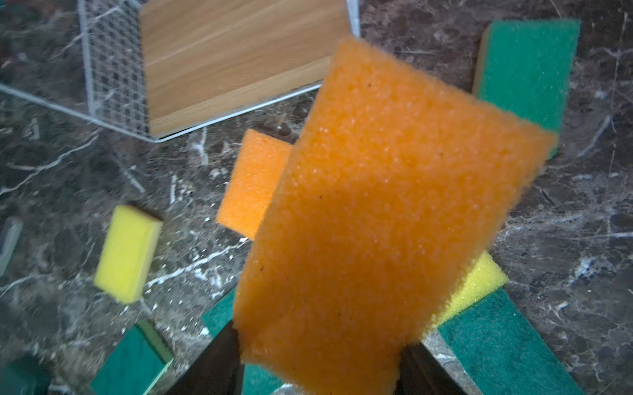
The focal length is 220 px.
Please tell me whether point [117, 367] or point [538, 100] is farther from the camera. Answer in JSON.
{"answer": "point [117, 367]"}
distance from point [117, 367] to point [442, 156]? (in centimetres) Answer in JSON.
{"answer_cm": 45.8}
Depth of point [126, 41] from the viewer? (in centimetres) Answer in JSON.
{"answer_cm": 35.2}
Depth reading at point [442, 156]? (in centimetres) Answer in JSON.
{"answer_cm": 6.6}
